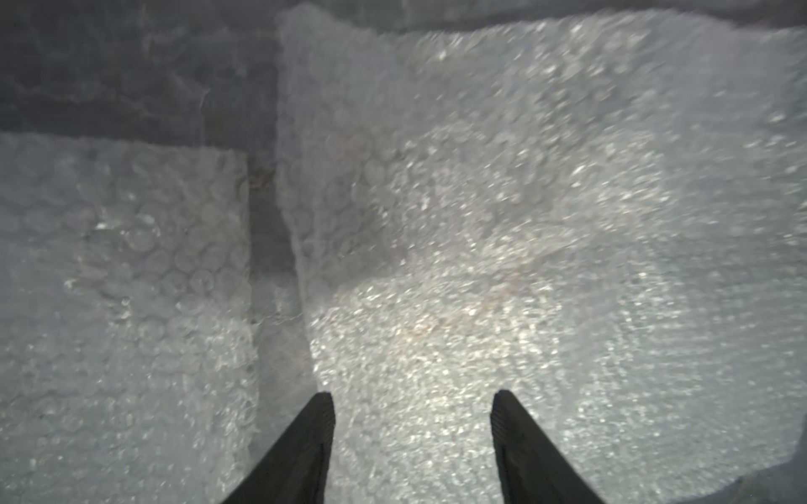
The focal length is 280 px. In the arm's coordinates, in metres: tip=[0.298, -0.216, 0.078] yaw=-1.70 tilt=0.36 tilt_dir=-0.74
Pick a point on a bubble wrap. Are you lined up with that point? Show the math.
Bubble wrap: at (130, 391)
Where the gripper would land: (382, 326)
Offset right in the picture ≈ -0.122 m
Offset up in the picture ≈ -0.021 m
Picture right, in the arm's axes = (cos(yaw), sin(yaw)) = (cos(-1.70), sin(-1.70)) = (-0.129, -0.992)
Picture up, in the arm's axes = (-sin(yaw), cos(yaw)) = (0.992, -0.129)
Move = offset right * picture right + offset up * picture up = -0.122 * (-0.129, -0.992) + (-0.021) * (0.992, -0.129) = (-0.005, 0.124) m
Goal = tip + move = (0.298, -0.216) + (-0.005, 0.124) = (0.293, -0.092) m
Distance to move = sqrt((-0.005)^2 + 0.124^2) = 0.124 m
Lined up (within 0.02 m)? 0.124 >= 0.02, so no
